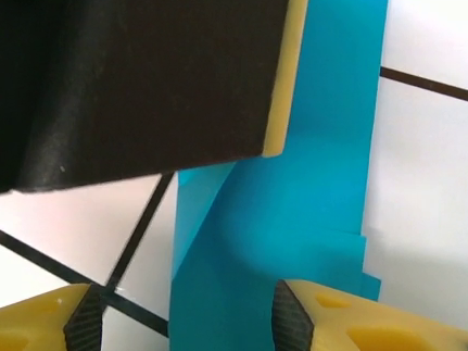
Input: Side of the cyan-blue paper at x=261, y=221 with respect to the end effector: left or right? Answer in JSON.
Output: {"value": "right"}
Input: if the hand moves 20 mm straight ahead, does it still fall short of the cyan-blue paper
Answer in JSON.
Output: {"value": true}
